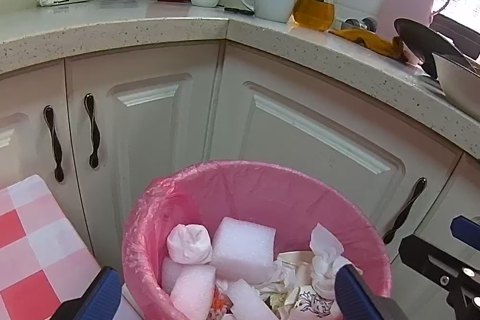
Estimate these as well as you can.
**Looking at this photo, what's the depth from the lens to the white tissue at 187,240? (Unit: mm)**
I'd estimate 307mm.

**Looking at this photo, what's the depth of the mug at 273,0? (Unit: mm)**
I'd estimate 529mm.

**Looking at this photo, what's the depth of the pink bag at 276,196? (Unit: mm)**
I'd estimate 363mm.

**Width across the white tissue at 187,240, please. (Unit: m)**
0.047m

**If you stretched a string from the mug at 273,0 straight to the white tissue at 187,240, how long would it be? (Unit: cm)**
Just about 52.1cm.

